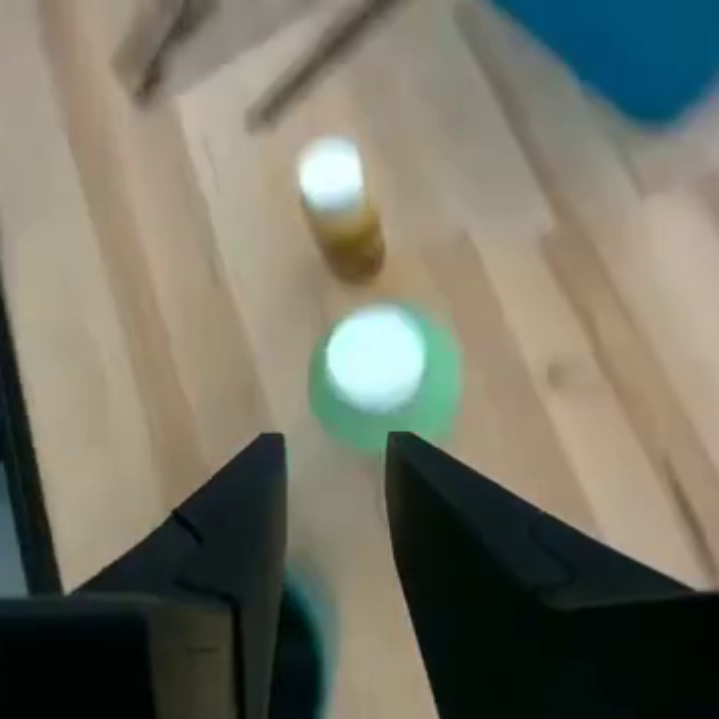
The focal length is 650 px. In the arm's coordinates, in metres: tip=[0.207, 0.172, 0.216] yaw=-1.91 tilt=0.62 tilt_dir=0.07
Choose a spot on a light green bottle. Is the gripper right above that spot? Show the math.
Light green bottle: pixel (382, 380)
Going straight down, the gripper lands at: (435, 480)
Offset right in the picture ~ -0.004 m
Offset up in the picture ~ 0.026 m
Picture right, in the arm's axes = (cos(yaw), sin(yaw)) = (cos(-1.91), sin(-1.91)) = (-0.333, -0.943)
Picture up, in the arm's axes = (-sin(yaw), cos(yaw)) = (0.943, -0.333)
Move = offset right * picture right + offset up * picture up = -0.004 * (-0.333, -0.943) + 0.026 * (0.943, -0.333) = (0.026, -0.005) m
Target = tip + move = (0.207, 0.172) + (0.026, -0.005) = (0.233, 0.167) m
Length of the move = sqrt(0.026**2 + (-0.005)**2) = 0.026 m
Lined up (within 0.02 m)? 0.026 >= 0.02, so no
